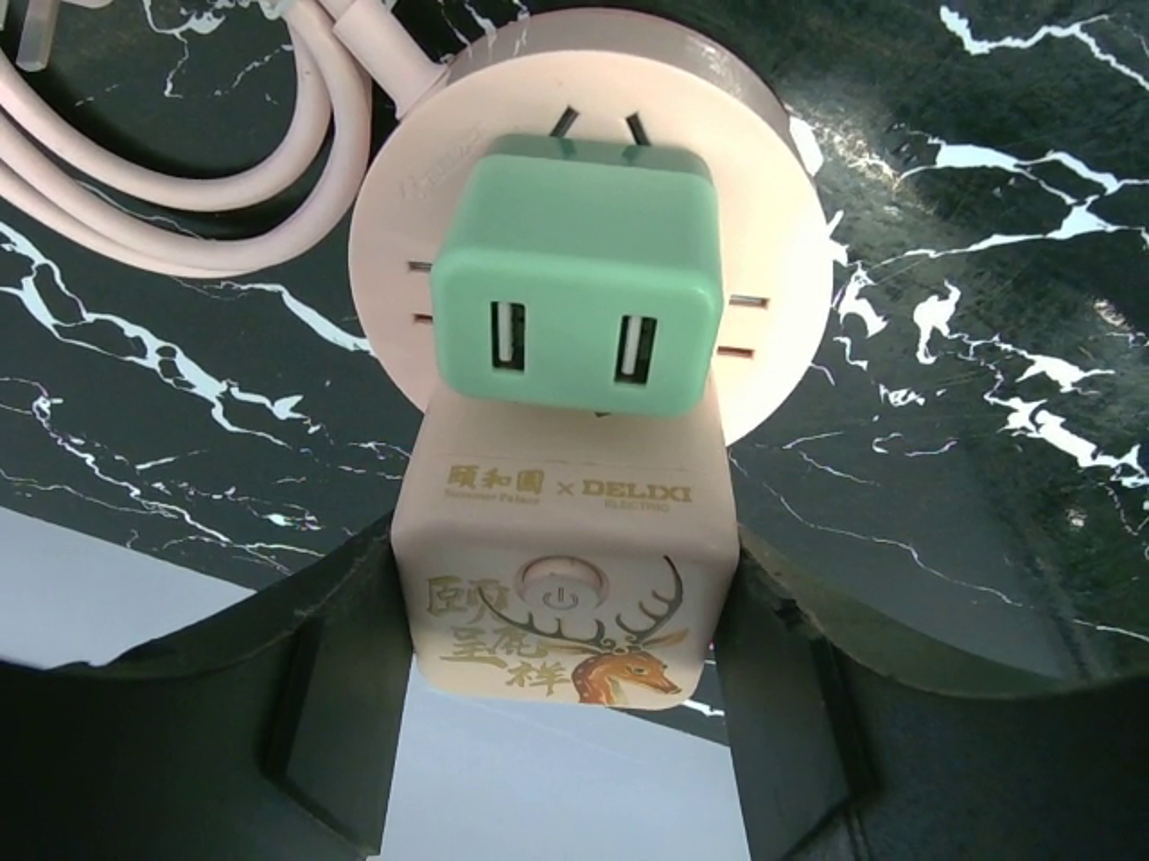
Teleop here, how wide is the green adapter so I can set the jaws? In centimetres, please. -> 3.8
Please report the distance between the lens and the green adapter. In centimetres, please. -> 9.1
